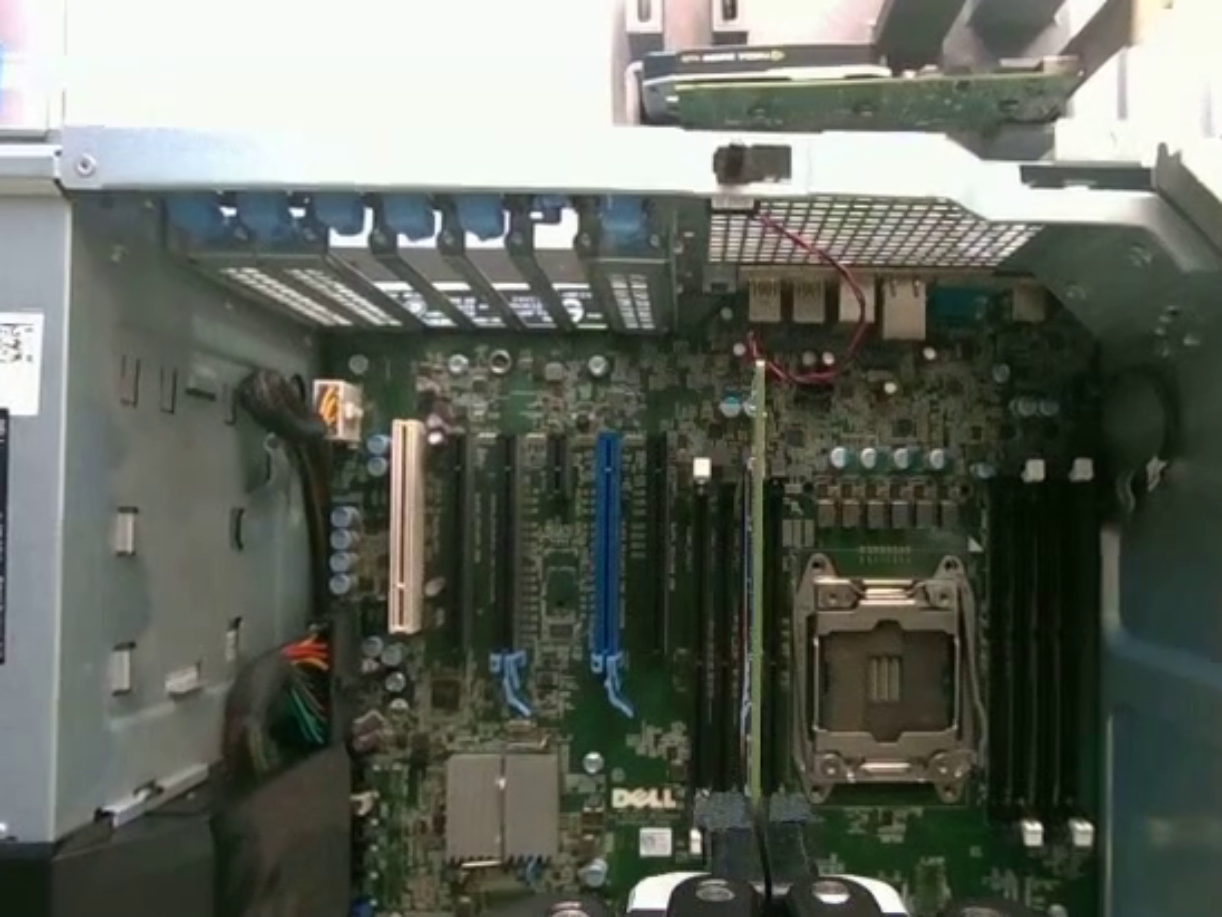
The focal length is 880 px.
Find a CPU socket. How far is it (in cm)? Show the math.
Location: (886, 706)
Edge pixels: (886, 780), (889, 580)
Size in pixels = sqrt((889 - 886)^2 + (780 - 580)^2) = 200 px
Physical size ≈ 8.3 cm
Distance from the camera = focal length * physical size / size in pixels = 880 * 8.3 / 200 = 36.5 cm
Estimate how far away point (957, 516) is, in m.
0.368
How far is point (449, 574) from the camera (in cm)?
36.3
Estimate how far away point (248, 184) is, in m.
0.218
